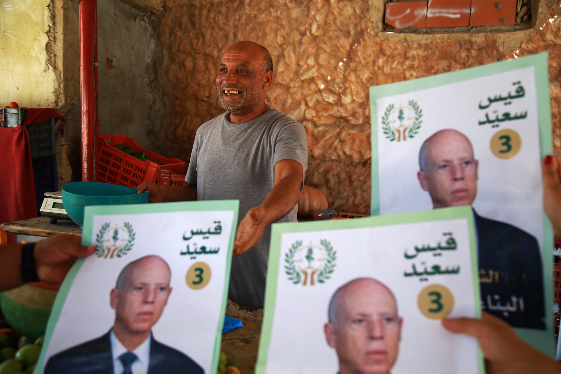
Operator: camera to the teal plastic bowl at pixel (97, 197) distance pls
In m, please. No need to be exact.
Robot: 2.23
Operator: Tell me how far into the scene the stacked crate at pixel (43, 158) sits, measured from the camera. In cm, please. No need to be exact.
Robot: 346
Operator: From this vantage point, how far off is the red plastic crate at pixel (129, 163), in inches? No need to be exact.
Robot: 140
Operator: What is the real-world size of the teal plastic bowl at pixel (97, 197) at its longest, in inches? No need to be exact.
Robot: 13
